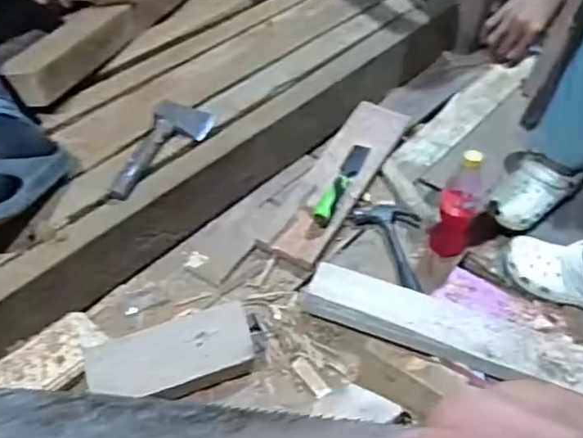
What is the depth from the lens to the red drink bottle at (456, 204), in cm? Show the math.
Edge pixels: (474, 149), (442, 258)
Real span across the view ≈ 19.4 cm
Span in pixels = √((474 − 442)² + (258 − 149)²) = 114 px
Focal length ≈ 570 px
Distance = focal length × real span / span in pixels = 570 × 19.4 / 114 = 97.0 cm
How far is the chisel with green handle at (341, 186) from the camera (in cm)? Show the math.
Edge pixels: (362, 145), (316, 223)
Real span across the view ≈ 17.4 cm
Span in pixels = √((362 − 316)² + (223 − 145)²) = 91 px
Distance = focal length × real span / span in pixels = 570 × 17.4 / 91 = 109.0 cm
